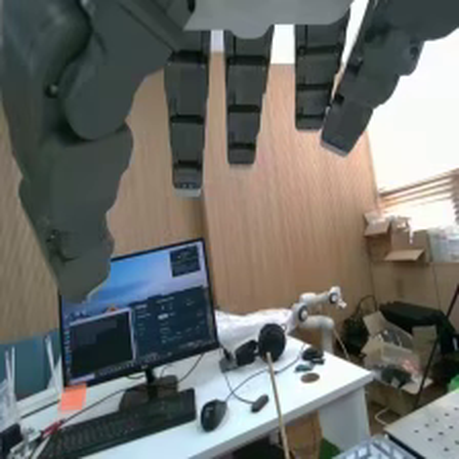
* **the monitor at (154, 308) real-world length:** 53.2 cm
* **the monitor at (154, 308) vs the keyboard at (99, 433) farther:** The monitor
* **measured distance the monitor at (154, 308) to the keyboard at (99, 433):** 33.8 cm
